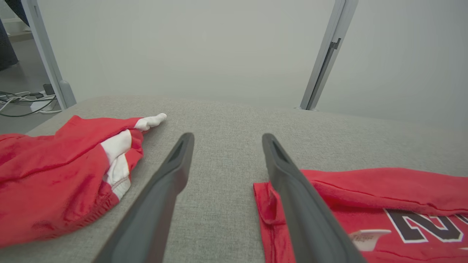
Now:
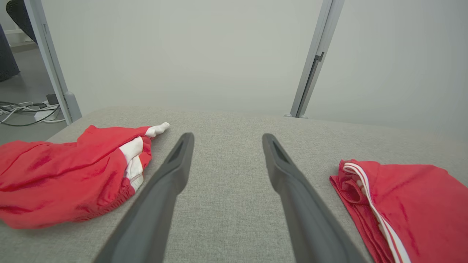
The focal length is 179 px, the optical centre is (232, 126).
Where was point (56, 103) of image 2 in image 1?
[53, 93]
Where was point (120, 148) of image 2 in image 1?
[102, 144]
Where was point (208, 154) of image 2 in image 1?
[212, 152]
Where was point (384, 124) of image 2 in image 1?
[401, 119]
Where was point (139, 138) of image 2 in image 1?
[127, 131]
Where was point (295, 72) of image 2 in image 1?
[308, 61]
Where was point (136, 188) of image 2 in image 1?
[120, 196]
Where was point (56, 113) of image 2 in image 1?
[53, 103]
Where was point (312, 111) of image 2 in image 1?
[323, 104]
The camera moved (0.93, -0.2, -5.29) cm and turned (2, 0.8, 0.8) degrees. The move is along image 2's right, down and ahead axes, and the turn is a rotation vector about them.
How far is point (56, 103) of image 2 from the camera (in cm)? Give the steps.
In image 1: (53, 93)
Lens distortion: too large to triangulate
Depth ≈ 106.6 cm
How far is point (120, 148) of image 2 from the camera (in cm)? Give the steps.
In image 1: (102, 144)
Lens distortion: small
Without the rotation = (102, 144) rotated by (-2, -0.8, -0.8) degrees = (98, 152)
Parallax in x = 98 − 120 = -22 px
Pixels from centre = 98 − 232 = -134 px
Depth = (focal length × move right − pixels from centre × move ahead) / parallax = (179 × 0.93 − (-134) × (-5.29)) / (-22) = (166.47 − 708.86) / (-22) = -542.39 / (-22) = 24.7 cm
